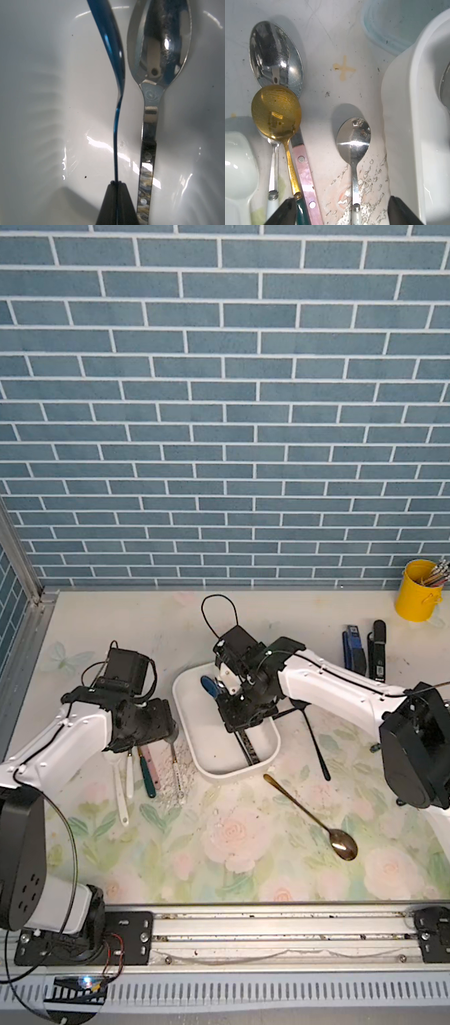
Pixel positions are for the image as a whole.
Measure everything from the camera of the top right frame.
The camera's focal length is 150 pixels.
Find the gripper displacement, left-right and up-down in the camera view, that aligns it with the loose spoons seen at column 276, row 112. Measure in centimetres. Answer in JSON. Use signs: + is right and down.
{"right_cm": -5.7, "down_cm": -3.4}
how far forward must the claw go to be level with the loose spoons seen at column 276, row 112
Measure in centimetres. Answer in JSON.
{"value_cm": 4.9}
